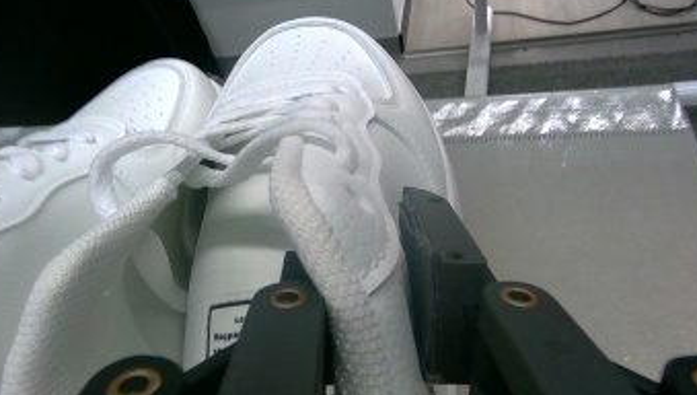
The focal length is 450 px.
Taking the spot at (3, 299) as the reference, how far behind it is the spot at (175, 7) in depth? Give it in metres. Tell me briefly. Close to 1.31 m.
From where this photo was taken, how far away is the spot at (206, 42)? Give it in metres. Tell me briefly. Looks like 1.67 m.
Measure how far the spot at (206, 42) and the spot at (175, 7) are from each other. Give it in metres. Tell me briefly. About 0.23 m apart.
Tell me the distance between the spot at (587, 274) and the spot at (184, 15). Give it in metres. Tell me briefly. Just about 1.61 m.
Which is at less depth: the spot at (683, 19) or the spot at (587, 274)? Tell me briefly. Looks like the spot at (587, 274).
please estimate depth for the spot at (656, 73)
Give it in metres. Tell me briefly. About 1.32 m from the camera.
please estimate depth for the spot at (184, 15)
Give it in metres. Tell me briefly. 1.50 m.
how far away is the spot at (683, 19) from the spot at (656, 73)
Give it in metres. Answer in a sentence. They're about 0.27 m apart.
